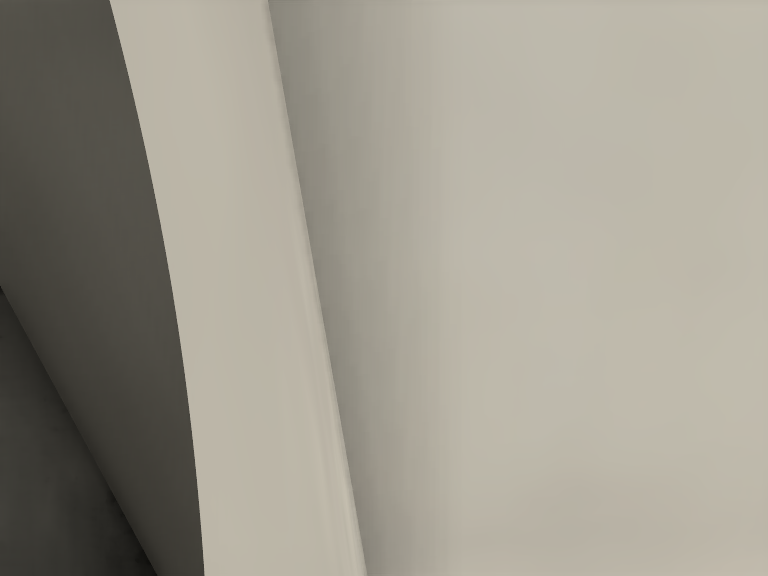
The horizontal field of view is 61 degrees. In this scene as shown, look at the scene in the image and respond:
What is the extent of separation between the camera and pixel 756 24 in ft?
0.519

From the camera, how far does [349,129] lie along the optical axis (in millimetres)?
158

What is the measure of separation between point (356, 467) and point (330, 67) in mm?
143

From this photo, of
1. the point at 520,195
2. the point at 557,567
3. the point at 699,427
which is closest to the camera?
the point at 520,195

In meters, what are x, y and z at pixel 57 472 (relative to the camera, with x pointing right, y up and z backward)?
(-0.092, -0.052, -0.185)

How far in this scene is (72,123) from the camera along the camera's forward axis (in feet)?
0.484

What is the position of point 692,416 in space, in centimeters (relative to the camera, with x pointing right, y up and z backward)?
(11.6, -4.8, -24.7)

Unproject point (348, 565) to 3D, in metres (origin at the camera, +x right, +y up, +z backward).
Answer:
(-0.006, -0.046, -0.109)

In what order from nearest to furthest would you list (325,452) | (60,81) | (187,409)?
(325,452) → (60,81) → (187,409)

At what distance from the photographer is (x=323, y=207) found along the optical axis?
0.170 m

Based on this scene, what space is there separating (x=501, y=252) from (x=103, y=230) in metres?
0.106

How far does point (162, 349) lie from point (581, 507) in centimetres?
18.3

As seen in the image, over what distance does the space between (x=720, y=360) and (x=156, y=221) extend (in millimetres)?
191

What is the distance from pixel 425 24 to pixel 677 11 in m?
0.060

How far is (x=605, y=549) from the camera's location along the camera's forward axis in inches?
11.65

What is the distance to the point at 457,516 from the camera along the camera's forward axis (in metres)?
0.263

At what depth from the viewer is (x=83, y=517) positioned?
198 mm

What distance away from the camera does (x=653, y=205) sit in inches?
7.31

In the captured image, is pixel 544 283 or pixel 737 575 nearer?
pixel 544 283

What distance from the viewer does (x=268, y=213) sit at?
57 millimetres

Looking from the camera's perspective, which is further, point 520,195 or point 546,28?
point 520,195

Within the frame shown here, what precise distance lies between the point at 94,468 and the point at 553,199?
16.5cm

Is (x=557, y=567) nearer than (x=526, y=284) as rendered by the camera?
No
